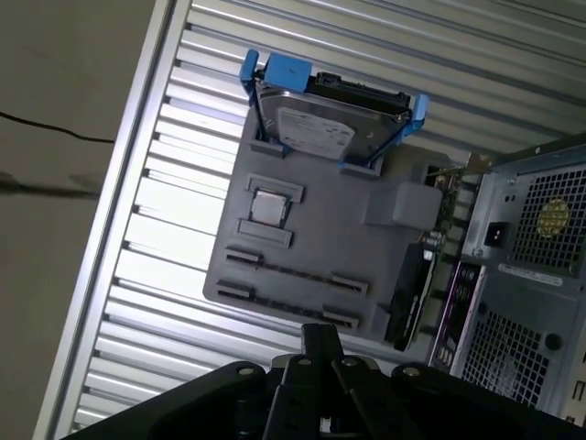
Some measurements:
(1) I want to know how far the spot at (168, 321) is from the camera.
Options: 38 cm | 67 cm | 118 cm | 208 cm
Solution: 38 cm
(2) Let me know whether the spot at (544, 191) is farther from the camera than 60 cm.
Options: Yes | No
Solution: No
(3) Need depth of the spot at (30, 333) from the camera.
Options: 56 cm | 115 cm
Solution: 115 cm
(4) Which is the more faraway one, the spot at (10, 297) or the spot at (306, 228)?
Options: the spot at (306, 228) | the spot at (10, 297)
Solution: the spot at (10, 297)
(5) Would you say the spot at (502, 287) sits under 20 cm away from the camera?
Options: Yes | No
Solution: No
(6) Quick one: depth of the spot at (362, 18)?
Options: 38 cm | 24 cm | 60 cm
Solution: 38 cm
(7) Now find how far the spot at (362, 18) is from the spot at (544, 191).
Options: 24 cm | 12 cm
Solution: 24 cm
